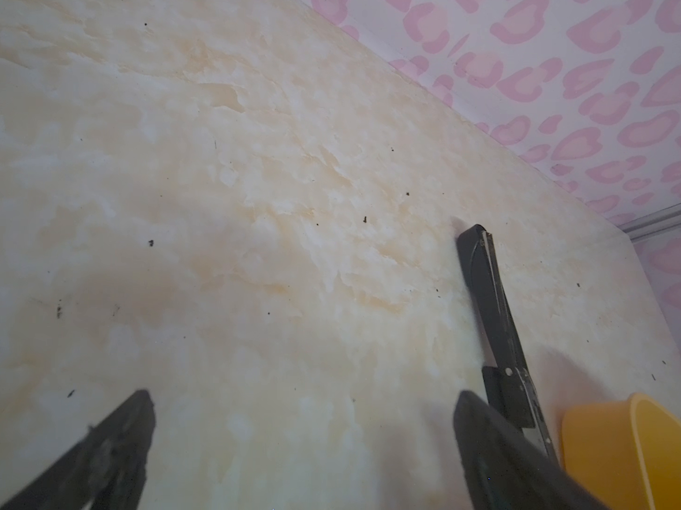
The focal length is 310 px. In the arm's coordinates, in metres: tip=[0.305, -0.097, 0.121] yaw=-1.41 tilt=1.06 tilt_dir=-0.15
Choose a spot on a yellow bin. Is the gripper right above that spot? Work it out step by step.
Yellow bin: pixel (635, 456)
Where the gripper would land: (203, 414)
Gap right in the picture ~ 0.334 m
Gap up in the picture ~ -0.031 m
Picture right, in the arm's axes = (cos(yaw), sin(yaw)) = (cos(-1.41), sin(-1.41)) = (0.160, -0.987)
Picture up, in the arm's axes = (-sin(yaw), cos(yaw)) = (0.987, 0.160)
Move = gap right * picture right + gap up * picture up = 0.334 * (0.160, -0.987) + (-0.031) * (0.987, 0.160) = (0.023, -0.335) m
Target = tip + move = (0.305, -0.097) + (0.023, -0.335) = (0.328, -0.432) m
Distance to move = sqrt(0.023**2 + (-0.335)**2) = 0.336 m
Lined up (within 0.02 m)? 0.336 >= 0.02, so no
